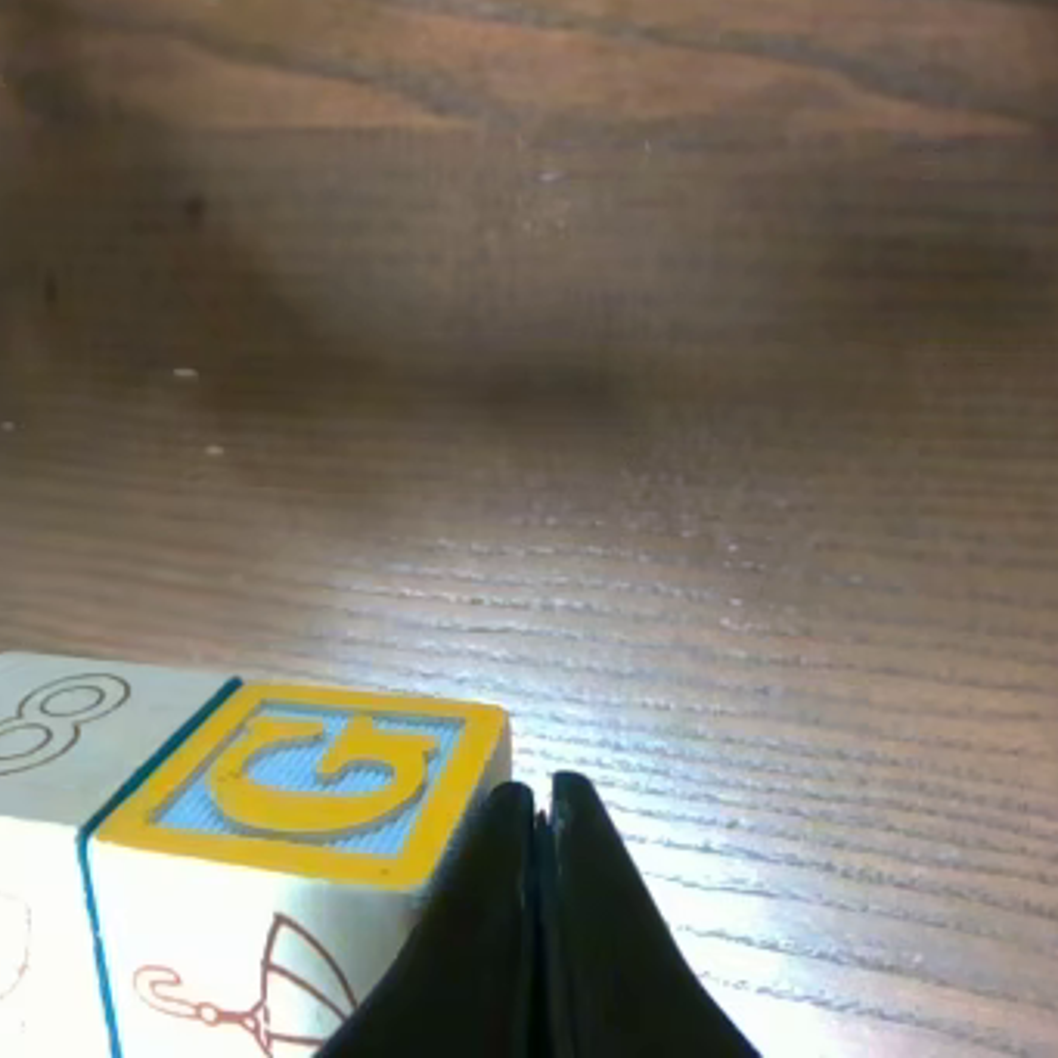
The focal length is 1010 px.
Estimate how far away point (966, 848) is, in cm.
17.8
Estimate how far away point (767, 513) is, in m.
0.187
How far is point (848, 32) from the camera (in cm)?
18.5
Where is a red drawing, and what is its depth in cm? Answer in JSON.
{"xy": [305, 1006], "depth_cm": 8.0}
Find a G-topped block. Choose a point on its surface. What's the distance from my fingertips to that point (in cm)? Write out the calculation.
Where the fingertips would meet: at (510, 865), depth ≈ 9.5 cm
G-topped block: at (262, 857), depth ≈ 7.9 cm
Ahead = object depth − fingertip depth = 7.9 − 9.5 = -1.6 cm
Right of the fingertips ≈ -2.0 cm
Down from the fingertips ≈ -0.6 cm
Total distance = √(ahead² + right² + down²) = √((-1.6)² + (-2.0)² + (-0.6)²) = 2.6 cm
